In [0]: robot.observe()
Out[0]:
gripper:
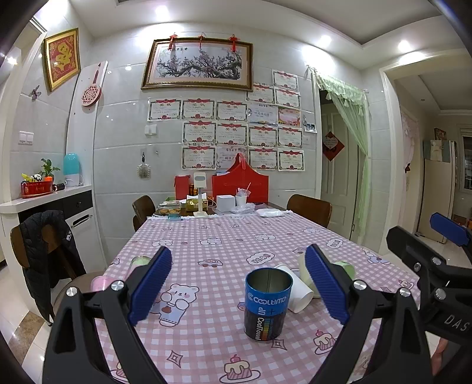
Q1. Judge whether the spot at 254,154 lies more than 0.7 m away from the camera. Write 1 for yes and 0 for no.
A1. 1

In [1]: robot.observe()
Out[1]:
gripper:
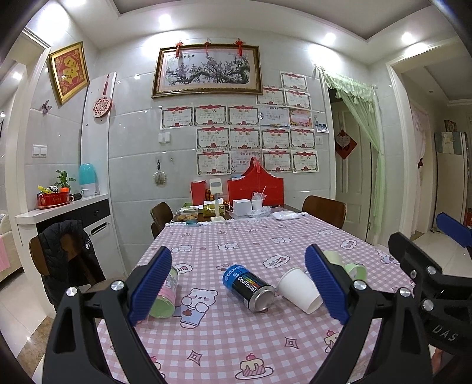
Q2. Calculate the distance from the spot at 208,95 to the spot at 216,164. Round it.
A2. Approx. 0.6 m.

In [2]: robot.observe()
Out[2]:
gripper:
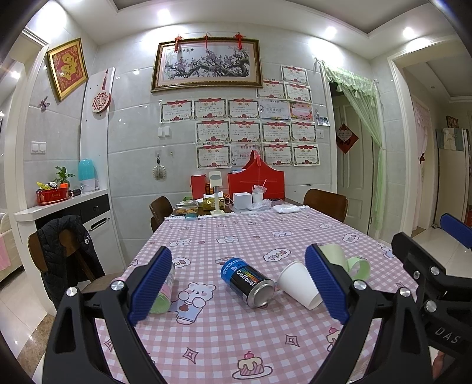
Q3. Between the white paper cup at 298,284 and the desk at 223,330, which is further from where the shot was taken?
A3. The white paper cup.

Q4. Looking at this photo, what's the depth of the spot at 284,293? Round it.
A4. Approx. 0.3 m.

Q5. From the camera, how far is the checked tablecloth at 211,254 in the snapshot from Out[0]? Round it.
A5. Approx. 0.5 m.

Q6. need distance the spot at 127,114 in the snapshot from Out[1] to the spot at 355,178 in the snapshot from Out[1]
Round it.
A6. Approx. 2.7 m.

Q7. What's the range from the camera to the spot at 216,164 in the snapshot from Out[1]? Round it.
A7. Approx. 1.5 m.

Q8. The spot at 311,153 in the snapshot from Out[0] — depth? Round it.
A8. Approx. 1.6 m.

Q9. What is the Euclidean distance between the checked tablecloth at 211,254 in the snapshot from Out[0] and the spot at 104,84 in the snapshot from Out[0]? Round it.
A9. Approx. 1.7 m.

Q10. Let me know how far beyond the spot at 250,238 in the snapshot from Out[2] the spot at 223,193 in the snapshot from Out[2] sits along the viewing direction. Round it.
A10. Approx. 0.8 m.

